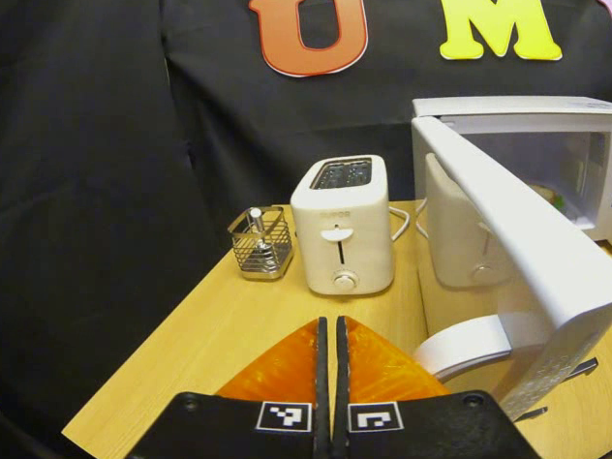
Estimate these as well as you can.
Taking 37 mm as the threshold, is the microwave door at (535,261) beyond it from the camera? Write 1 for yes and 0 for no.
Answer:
1
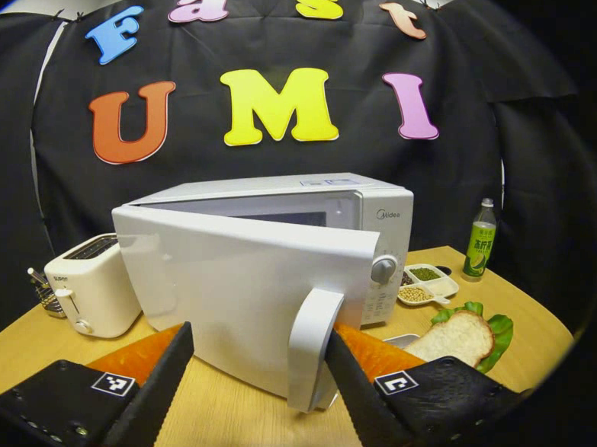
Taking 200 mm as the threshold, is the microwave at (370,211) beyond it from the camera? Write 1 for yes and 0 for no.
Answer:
1
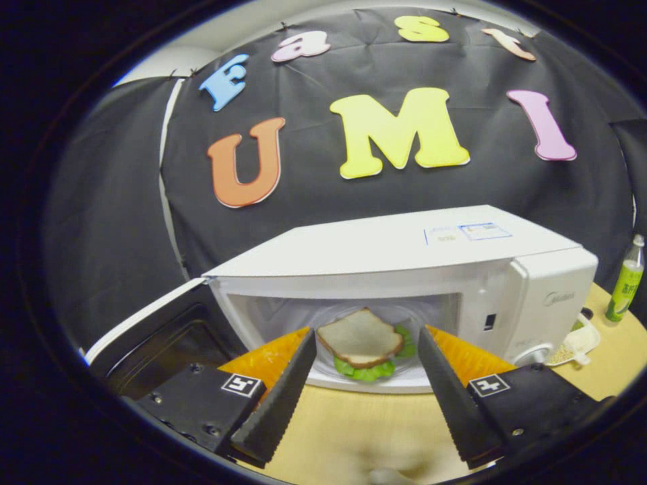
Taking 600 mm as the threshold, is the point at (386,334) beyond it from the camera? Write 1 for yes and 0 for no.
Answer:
0
